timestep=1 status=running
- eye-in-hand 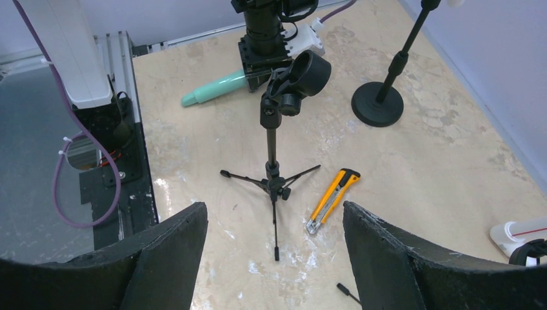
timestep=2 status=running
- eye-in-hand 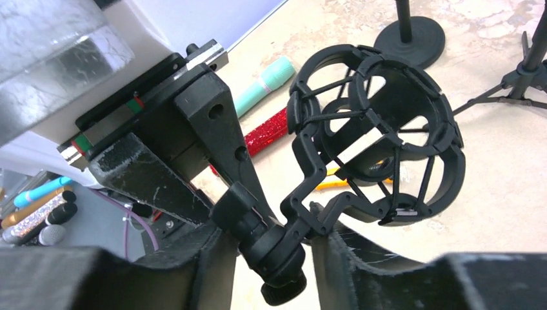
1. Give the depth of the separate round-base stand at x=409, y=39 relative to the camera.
17.6 inches.
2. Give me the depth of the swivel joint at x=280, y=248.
3.9 inches.
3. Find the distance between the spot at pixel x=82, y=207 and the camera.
27.9 inches.
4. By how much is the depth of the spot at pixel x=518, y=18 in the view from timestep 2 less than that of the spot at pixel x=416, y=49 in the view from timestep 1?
10.5 inches.
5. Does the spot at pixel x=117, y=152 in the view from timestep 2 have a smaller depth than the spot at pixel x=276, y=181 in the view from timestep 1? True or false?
True.
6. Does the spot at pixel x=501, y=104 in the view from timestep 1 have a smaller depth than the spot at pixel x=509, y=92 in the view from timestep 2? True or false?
False.
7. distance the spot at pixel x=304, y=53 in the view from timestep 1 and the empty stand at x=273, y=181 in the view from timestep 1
8.5 inches.
